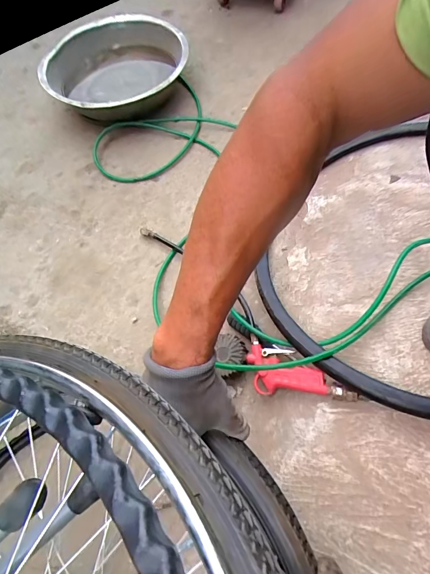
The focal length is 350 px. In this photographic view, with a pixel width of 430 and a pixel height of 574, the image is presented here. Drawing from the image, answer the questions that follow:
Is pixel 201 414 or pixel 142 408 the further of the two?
pixel 201 414

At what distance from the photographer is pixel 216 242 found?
0.277m

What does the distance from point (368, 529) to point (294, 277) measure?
38.2 cm

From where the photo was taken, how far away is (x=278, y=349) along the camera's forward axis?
54.2 centimetres

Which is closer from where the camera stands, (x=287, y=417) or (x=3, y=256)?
(x=287, y=417)

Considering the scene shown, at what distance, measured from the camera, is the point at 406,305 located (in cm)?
53.7

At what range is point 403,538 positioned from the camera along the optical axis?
0.398m

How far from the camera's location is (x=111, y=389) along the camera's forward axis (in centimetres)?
25.6

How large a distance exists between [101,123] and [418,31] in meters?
0.877

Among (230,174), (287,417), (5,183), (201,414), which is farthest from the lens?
(5,183)

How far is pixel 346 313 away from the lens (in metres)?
0.560

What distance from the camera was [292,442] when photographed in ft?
1.600

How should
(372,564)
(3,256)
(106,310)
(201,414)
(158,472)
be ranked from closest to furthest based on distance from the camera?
(158,472)
(201,414)
(372,564)
(106,310)
(3,256)

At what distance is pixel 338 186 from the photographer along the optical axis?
0.719 meters

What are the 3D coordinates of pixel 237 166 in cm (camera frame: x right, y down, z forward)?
(1.7, -9.1, 26.2)

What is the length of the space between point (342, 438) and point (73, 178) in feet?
2.514

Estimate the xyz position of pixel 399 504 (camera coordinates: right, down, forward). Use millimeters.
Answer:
(221, 259, 413)

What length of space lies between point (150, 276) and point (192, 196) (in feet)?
0.695

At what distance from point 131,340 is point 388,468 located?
0.435m

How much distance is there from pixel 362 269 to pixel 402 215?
5.15 inches

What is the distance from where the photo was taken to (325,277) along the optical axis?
0.612 m

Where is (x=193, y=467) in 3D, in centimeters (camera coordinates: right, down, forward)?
(-1.3, 11.2, 21.4)

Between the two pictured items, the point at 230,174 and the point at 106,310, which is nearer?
the point at 230,174
